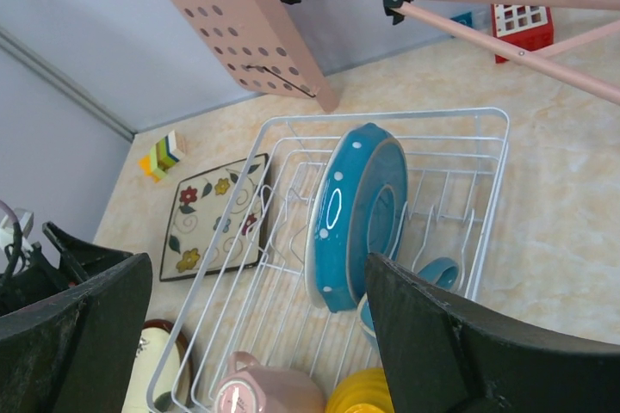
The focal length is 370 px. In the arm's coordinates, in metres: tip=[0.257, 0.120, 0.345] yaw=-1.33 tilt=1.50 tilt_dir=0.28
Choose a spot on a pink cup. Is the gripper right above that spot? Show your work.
Pink cup: pixel (261, 389)
Where the gripper would land: (430, 387)
Gap right in the picture ~ -0.124 m
Gap up in the picture ~ -0.009 m
Picture right, in the arm's axes = (cos(yaw), sin(yaw)) = (cos(-1.33), sin(-1.33)) = (0.238, -0.971)
Picture up, in the arm's axes = (-sin(yaw), cos(yaw)) = (0.971, 0.238)
Move = gap right * picture right + gap up * picture up = -0.124 * (0.238, -0.971) + (-0.009) * (0.971, 0.238) = (-0.038, 0.118) m
Goal = tip + move = (0.257, 0.120) + (-0.038, 0.118) = (0.219, 0.238) m
Distance to move = sqrt((-0.038)**2 + 0.118**2) = 0.124 m
Lined up (within 0.02 m)? 0.124 >= 0.02, so no
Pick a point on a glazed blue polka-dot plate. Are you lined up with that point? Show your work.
Glazed blue polka-dot plate: pixel (355, 227)
Where the gripper would land: (430, 387)
Gap right in the picture ~ -0.002 m
Gap up in the picture ~ 0.100 m
Picture right, in the arm's axes = (cos(yaw), sin(yaw)) = (cos(-1.33), sin(-1.33)) = (0.238, -0.971)
Picture up, in the arm's axes = (-sin(yaw), cos(yaw)) = (0.971, 0.238)
Move = gap right * picture right + gap up * picture up = -0.002 * (0.238, -0.971) + 0.100 * (0.971, 0.238) = (0.097, 0.026) m
Goal = tip + move = (0.257, 0.120) + (0.097, 0.026) = (0.354, 0.146) m
Distance to move = sqrt(0.097**2 + 0.026**2) = 0.100 m
Lined up (within 0.02 m)? 0.100 >= 0.02, so no
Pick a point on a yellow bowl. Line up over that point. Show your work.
Yellow bowl: pixel (360, 396)
Where the gripper would land: (430, 387)
Gap right in the picture ~ -0.054 m
Gap up in the picture ~ -0.011 m
Picture right, in the arm's axes = (cos(yaw), sin(yaw)) = (cos(-1.33), sin(-1.33)) = (0.238, -0.971)
Picture up, in the arm's axes = (-sin(yaw), cos(yaw)) = (0.971, 0.238)
Move = gap right * picture right + gap up * picture up = -0.054 * (0.238, -0.971) + (-0.011) * (0.971, 0.238) = (-0.024, 0.050) m
Goal = tip + move = (0.257, 0.120) + (-0.024, 0.050) = (0.233, 0.170) m
Distance to move = sqrt((-0.024)**2 + 0.050**2) = 0.055 m
Already lined up (within 0.02 m)? 0.055 >= 0.02, so no
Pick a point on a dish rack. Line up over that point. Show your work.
Dish rack: pixel (248, 311)
Where the gripper would land: (430, 387)
Gap right in the picture ~ -0.225 m
Gap up in the picture ~ 0.122 m
Picture right, in the arm's axes = (cos(yaw), sin(yaw)) = (cos(-1.33), sin(-1.33)) = (0.238, -0.971)
Picture up, in the arm's axes = (-sin(yaw), cos(yaw)) = (0.971, 0.238)
Move = gap right * picture right + gap up * picture up = -0.225 * (0.238, -0.971) + 0.122 * (0.971, 0.238) = (0.065, 0.248) m
Goal = tip + move = (0.257, 0.120) + (0.065, 0.248) = (0.322, 0.368) m
Distance to move = sqrt(0.065**2 + 0.248**2) = 0.256 m
Already lined up (within 0.02 m)? 0.256 >= 0.02, so no
